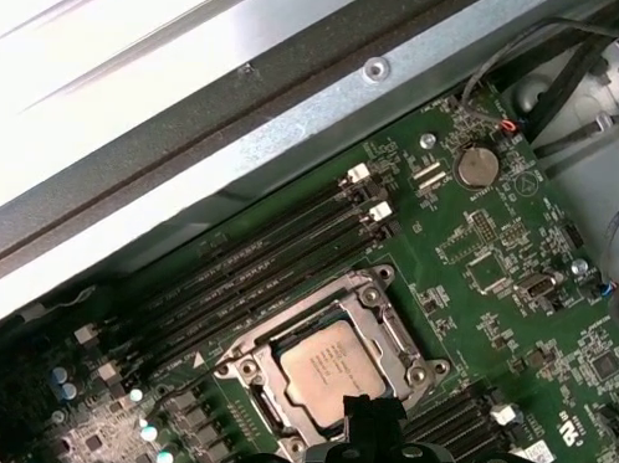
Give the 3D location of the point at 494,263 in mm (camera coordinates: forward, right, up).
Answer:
(243, 93, -16)

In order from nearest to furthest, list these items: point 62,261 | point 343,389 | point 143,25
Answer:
point 62,261
point 343,389
point 143,25

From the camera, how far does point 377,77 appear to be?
9.6 centimetres

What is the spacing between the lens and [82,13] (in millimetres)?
264

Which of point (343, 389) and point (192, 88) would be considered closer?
point (343, 389)

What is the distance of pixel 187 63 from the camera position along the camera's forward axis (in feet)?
0.861

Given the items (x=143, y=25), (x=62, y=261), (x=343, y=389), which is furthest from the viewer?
(x=143, y=25)

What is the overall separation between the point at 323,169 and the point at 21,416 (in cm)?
19.4

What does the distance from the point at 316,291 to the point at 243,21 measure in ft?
0.480

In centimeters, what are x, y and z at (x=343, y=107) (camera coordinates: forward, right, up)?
(9.6, 0.7, 2.4)

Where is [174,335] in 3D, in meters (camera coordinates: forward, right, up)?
(0.248, -0.066, -0.052)

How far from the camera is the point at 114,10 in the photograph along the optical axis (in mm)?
263

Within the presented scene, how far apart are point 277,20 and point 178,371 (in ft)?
0.616

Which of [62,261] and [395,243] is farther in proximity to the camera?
[395,243]

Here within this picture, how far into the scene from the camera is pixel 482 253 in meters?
0.243

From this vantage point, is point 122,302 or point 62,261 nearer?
point 62,261

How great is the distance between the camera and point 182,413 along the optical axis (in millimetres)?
249

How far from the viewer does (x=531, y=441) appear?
0.244 meters

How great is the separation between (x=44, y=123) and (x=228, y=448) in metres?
0.193

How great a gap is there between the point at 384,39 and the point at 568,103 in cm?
20.5

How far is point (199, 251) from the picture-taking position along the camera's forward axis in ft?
0.809

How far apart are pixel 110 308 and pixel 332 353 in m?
0.112

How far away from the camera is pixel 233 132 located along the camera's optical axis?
0.319 ft
